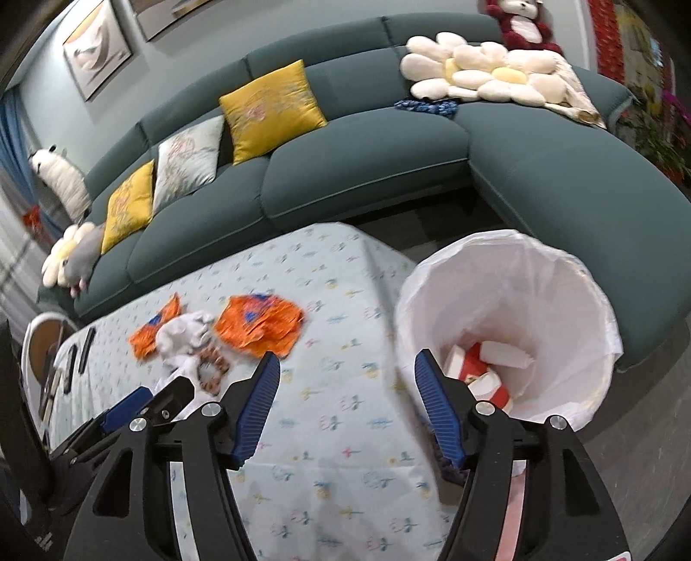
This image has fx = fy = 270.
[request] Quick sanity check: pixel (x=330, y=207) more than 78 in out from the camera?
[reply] no
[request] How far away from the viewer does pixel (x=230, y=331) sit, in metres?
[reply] Roughly 0.340 m.
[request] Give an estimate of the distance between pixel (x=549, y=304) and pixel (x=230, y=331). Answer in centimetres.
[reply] About 44.5 cm.
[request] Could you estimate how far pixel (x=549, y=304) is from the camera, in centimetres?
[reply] About 29.4 cm.
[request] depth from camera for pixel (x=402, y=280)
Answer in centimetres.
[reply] Depth: 44.3 cm.
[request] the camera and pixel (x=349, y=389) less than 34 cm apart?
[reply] yes
